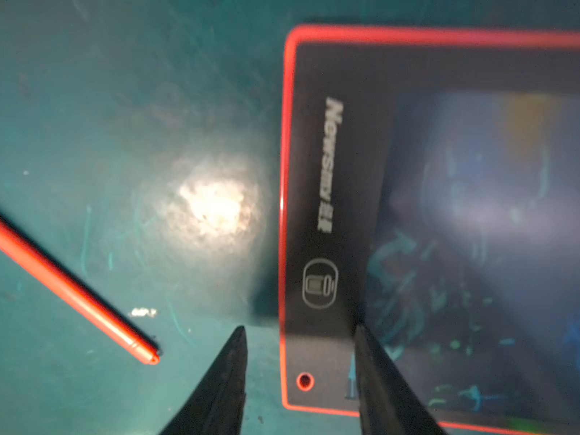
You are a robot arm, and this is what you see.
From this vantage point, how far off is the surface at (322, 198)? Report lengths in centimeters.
7.7 cm
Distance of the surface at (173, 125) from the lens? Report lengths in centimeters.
7.4 cm
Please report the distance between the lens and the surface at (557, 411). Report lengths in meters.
0.109 m
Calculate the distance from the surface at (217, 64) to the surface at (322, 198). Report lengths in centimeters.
4.7 cm
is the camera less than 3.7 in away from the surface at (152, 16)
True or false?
true
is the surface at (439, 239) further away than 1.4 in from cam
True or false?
true
